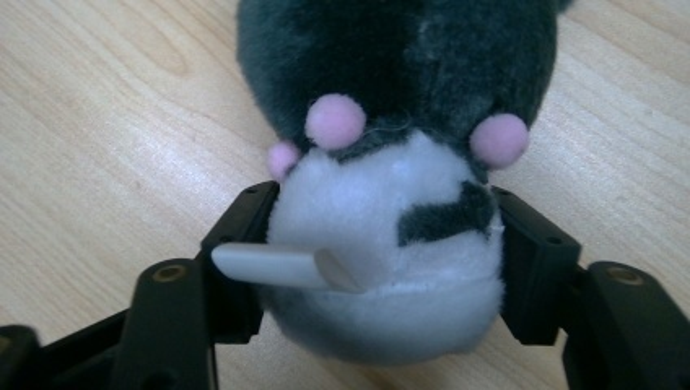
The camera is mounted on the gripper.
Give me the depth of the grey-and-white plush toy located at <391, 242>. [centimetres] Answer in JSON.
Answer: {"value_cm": 5.2}
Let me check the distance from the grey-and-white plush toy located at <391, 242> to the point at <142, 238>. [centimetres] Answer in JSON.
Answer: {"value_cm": 9.8}
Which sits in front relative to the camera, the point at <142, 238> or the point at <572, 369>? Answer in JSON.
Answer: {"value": "point at <572, 369>"}
